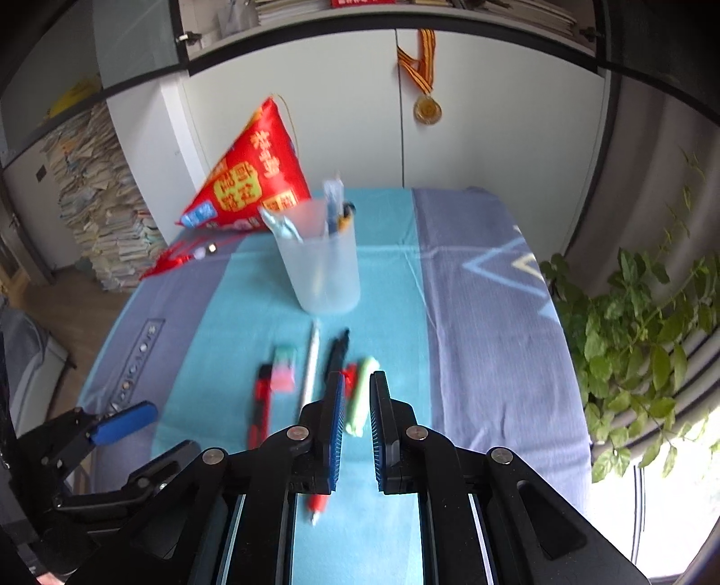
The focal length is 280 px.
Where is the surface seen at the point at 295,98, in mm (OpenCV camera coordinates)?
(-139, -467, 481)

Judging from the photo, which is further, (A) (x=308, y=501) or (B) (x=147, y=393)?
(B) (x=147, y=393)

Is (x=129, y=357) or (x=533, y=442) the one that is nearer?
(x=533, y=442)

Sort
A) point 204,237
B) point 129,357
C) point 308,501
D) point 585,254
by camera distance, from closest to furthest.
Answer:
1. point 308,501
2. point 129,357
3. point 204,237
4. point 585,254

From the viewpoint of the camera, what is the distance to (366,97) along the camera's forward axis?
474 millimetres

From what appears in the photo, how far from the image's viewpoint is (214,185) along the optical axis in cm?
30.7

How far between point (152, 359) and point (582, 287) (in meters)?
1.053

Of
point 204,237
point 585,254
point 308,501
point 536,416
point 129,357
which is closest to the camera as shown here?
point 308,501

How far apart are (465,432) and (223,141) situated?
30.56 inches

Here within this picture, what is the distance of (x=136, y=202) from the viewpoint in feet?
2.402

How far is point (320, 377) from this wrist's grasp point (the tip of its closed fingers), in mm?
113

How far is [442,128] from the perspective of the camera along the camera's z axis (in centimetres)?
50.7

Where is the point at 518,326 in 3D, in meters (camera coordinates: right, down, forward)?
(0.162, 0.020, 0.246)

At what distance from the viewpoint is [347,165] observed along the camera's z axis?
0.611 metres

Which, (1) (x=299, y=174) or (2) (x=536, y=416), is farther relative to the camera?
(1) (x=299, y=174)

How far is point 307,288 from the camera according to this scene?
0.253 meters

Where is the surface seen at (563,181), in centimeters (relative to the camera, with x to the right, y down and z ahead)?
(55.0, -33.5, 53.1)

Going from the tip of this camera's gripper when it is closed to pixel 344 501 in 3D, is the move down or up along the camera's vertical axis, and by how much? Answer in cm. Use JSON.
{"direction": "down", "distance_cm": 10.4}

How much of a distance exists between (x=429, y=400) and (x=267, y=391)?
0.448ft

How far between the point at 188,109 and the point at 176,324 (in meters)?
0.600

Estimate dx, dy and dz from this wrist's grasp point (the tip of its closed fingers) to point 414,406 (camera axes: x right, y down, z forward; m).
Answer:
(0.045, 0.043, 0.081)

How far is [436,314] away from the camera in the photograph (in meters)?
0.266

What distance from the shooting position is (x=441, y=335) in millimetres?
251

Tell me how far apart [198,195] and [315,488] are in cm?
38.4

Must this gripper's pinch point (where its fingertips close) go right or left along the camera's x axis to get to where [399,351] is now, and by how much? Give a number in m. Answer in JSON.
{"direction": "right", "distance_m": 0.037}

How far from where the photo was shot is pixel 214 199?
31.3 centimetres

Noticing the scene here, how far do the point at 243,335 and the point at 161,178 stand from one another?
0.661 meters
